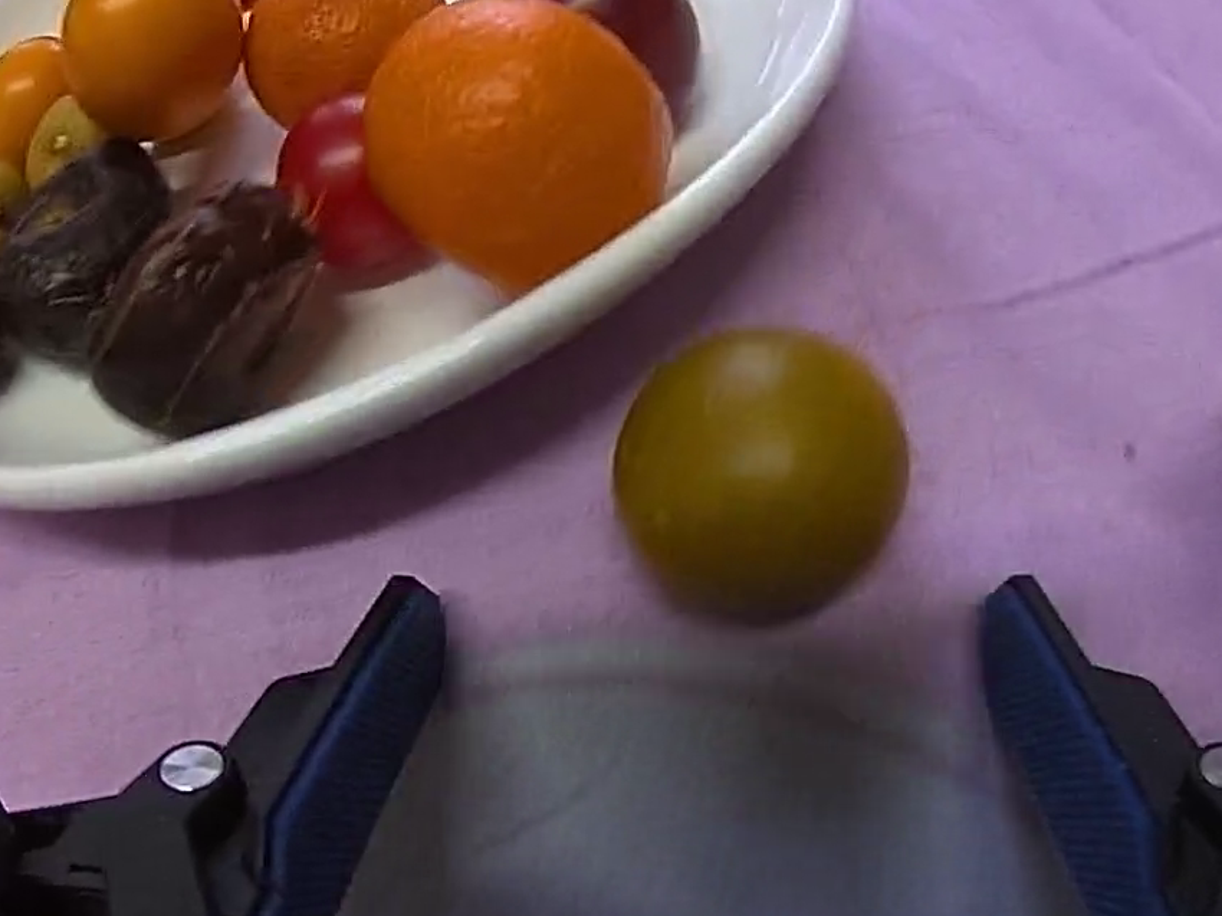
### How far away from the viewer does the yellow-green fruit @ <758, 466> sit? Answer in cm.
around 10.3 centimeters

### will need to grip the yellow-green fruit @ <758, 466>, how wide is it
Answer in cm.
around 3.7 centimeters

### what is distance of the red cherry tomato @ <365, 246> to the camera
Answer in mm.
around 136 millimeters

